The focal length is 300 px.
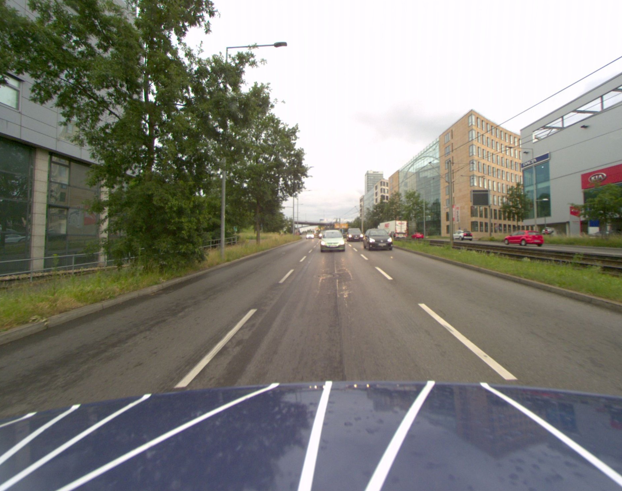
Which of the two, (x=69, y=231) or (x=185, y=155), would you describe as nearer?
(x=185, y=155)

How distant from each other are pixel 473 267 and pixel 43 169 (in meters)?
24.6

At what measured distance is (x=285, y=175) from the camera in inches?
962

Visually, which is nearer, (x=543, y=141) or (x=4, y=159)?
(x=4, y=159)

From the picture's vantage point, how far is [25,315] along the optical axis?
5.77 meters

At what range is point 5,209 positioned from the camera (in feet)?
58.1

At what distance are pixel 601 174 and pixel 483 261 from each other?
38.3 metres

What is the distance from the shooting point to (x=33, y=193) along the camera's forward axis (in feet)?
62.8

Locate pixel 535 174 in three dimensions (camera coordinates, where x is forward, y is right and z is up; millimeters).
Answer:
(33548, 26431, 8334)

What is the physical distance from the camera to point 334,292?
26.5 ft

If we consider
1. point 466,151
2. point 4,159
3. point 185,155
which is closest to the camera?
point 185,155

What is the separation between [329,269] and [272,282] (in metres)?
3.38

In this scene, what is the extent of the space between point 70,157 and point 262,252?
14.2 meters

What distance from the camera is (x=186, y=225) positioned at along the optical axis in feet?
34.3

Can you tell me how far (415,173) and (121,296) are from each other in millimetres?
26925

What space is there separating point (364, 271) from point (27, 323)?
30.0 feet

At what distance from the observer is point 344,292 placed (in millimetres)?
7994

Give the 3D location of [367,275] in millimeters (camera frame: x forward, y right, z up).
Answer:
(10676, 2056, -1044)

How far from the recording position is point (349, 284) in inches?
357

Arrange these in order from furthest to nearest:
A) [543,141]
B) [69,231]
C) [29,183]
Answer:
1. [543,141]
2. [69,231]
3. [29,183]

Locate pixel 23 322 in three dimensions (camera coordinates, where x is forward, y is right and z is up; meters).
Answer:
(5.54, -4.86, -1.29)

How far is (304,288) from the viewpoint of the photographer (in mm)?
8692

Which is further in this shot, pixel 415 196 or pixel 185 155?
pixel 415 196
